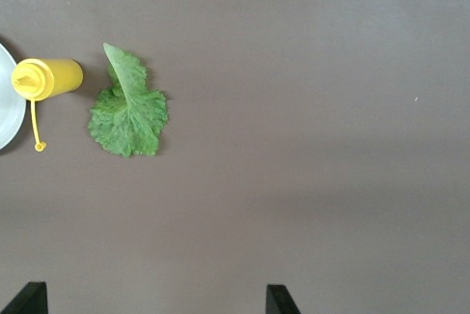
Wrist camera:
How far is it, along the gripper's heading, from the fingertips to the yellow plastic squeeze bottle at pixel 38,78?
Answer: 26.3cm
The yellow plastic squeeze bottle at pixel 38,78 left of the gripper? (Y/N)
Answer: Y
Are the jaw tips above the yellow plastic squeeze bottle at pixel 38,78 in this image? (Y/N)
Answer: N
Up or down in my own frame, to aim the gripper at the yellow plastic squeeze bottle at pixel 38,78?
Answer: up
